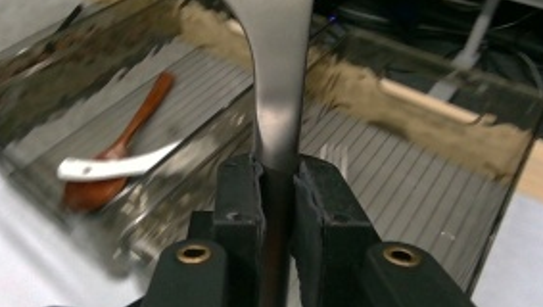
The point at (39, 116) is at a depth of 35 cm.
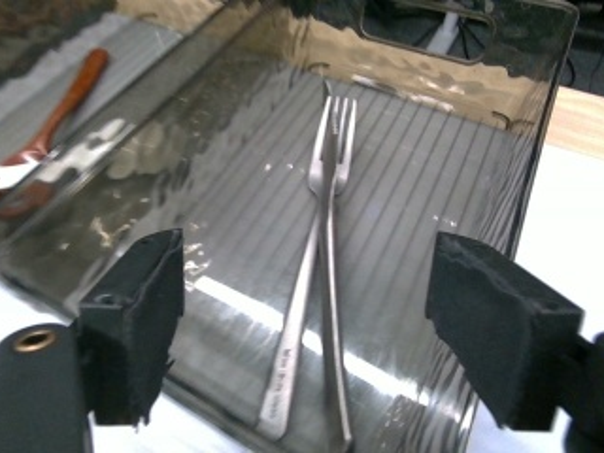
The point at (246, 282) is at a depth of 21 cm.
